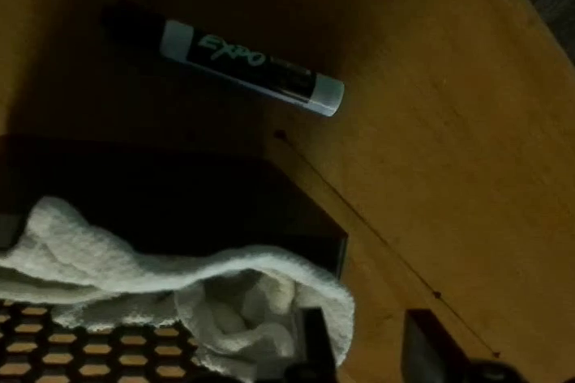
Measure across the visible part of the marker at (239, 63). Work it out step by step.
Physical size ~ 12.1 cm
Edge pixels: (102, 13), (340, 101)
Apparent size = sqrt((340 - 102)**2 + (101 - 13)**2) = 254 px
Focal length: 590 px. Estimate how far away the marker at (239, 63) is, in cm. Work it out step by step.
Depth = focal length * physical size / apparent size = 590 * 12.1 / 254 = 28.1 cm
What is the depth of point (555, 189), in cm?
36.3
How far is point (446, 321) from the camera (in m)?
0.383
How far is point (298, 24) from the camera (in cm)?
30.0
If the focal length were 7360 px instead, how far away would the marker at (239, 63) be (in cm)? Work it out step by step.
Depth = focal length * physical size / apparent size = 7360 * 12.1 / 254 = 350.6 cm
